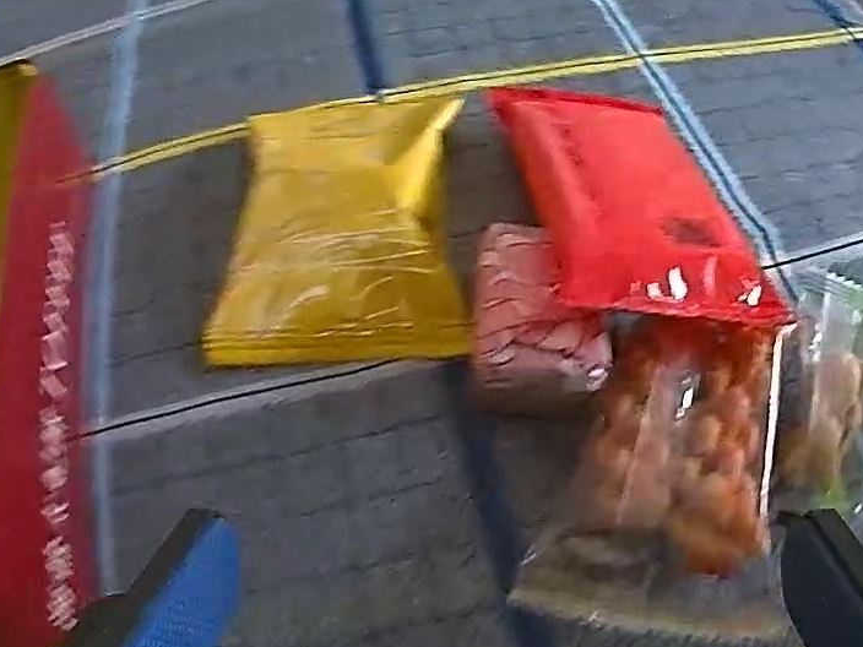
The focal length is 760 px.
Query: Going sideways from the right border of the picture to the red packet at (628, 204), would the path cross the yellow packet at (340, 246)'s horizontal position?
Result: no
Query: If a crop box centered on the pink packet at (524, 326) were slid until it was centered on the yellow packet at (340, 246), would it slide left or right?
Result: left
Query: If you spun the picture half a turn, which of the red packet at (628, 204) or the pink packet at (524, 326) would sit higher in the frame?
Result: the pink packet
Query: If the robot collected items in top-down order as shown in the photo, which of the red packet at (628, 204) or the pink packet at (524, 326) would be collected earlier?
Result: the red packet
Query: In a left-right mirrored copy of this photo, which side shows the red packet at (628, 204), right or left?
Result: left
